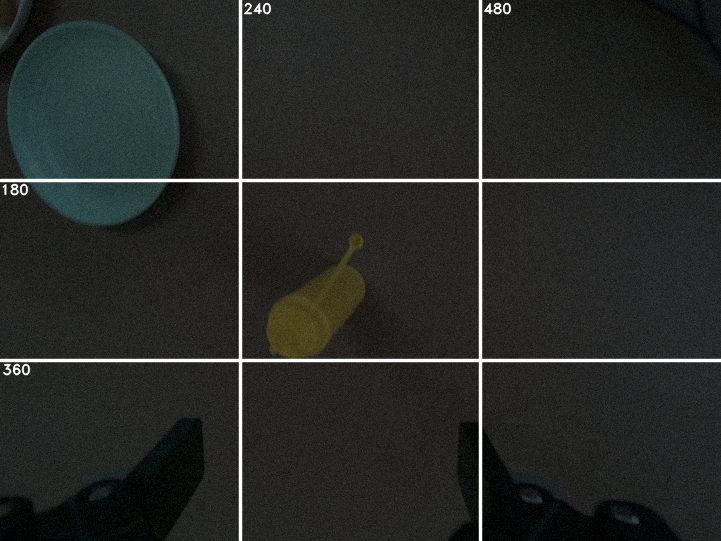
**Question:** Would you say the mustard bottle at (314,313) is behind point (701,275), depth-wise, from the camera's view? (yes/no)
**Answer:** No

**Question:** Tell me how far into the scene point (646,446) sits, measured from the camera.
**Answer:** 41 centimeters

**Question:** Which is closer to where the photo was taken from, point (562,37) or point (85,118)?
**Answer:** Point (562,37)

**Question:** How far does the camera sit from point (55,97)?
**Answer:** 46 centimeters

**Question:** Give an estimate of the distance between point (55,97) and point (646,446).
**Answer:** 70 centimeters

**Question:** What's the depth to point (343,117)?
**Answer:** 41 centimeters

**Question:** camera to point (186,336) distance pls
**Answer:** 49 centimeters

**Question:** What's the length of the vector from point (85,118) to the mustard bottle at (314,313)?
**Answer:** 36 centimeters

